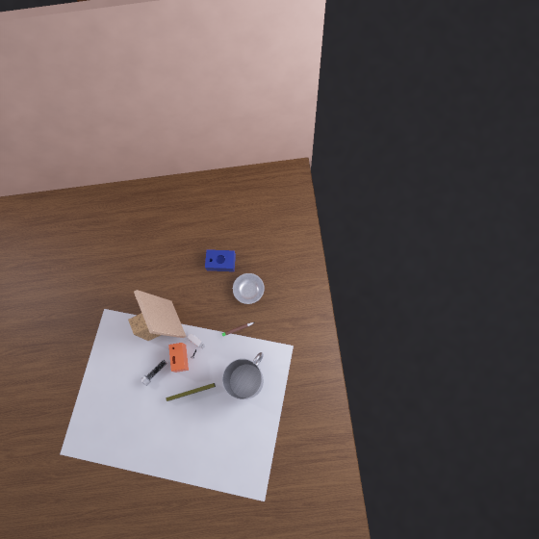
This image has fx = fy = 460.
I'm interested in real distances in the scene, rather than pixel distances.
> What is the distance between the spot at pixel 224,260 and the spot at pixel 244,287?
9 cm
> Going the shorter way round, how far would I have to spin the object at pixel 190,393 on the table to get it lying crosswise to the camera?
17°
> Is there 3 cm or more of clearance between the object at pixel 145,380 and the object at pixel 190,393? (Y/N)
Y
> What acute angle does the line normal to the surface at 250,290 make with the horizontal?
89°
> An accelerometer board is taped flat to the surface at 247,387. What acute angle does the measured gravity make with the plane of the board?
90°
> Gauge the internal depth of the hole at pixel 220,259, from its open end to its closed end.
1 cm
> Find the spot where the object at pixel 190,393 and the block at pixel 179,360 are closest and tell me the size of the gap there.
5 cm
